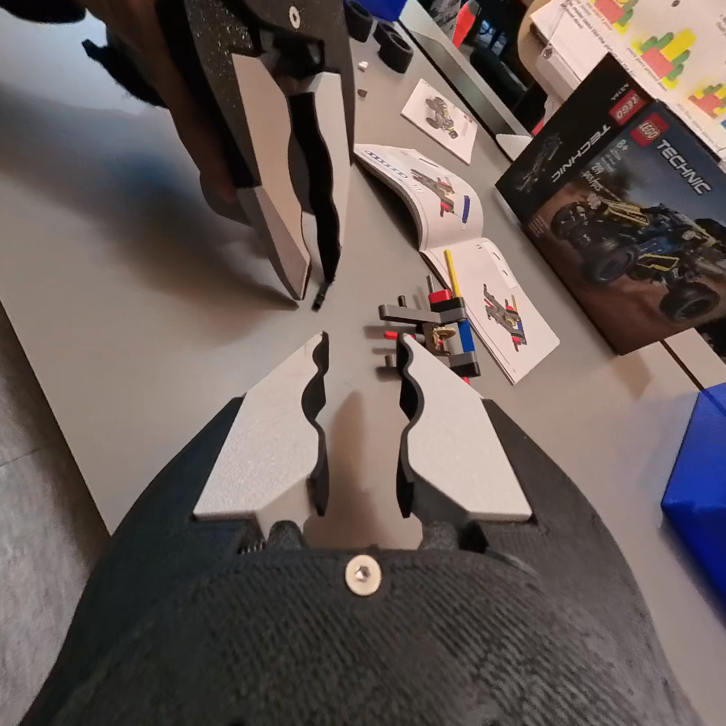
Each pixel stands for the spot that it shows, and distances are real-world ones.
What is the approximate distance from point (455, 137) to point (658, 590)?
0.505m

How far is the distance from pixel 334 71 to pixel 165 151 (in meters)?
0.117

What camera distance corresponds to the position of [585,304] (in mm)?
350

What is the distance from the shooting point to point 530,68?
0.395 metres

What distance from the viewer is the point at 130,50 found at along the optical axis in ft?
0.441

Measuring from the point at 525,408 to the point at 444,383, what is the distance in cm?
17.4

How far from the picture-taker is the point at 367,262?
0.230 meters

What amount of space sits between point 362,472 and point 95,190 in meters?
0.204

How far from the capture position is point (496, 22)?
1.426 meters

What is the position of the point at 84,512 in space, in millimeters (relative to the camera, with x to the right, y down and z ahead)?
(-101, 54, 111)

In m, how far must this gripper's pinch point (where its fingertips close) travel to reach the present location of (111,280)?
0.122

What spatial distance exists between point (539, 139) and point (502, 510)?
0.428 m

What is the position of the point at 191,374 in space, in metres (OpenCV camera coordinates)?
(-0.081, 0.006, 0.143)

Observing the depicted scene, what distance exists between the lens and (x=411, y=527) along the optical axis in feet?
0.519

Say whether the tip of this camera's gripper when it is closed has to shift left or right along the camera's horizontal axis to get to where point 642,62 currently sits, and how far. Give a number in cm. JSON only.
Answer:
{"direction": "right", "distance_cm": 31.3}

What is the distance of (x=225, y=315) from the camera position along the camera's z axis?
16.3 centimetres

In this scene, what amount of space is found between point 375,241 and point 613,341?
0.297 meters

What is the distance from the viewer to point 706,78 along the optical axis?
1.057 ft

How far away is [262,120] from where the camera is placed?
12.2 centimetres

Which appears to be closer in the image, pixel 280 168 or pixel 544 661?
pixel 544 661

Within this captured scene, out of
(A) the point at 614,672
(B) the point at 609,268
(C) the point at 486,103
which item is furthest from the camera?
(C) the point at 486,103

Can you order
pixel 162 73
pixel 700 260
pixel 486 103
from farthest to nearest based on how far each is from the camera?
pixel 486 103 > pixel 700 260 > pixel 162 73

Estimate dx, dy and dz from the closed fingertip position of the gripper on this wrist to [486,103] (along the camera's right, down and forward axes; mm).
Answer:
(218, -446, 386)

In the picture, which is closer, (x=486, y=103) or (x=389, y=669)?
(x=389, y=669)

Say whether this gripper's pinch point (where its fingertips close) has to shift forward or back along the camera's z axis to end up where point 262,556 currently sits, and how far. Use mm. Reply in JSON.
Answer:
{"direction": "back", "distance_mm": 101}

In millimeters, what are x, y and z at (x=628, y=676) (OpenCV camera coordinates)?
(35, 42, 41)

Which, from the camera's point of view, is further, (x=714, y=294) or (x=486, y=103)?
(x=486, y=103)
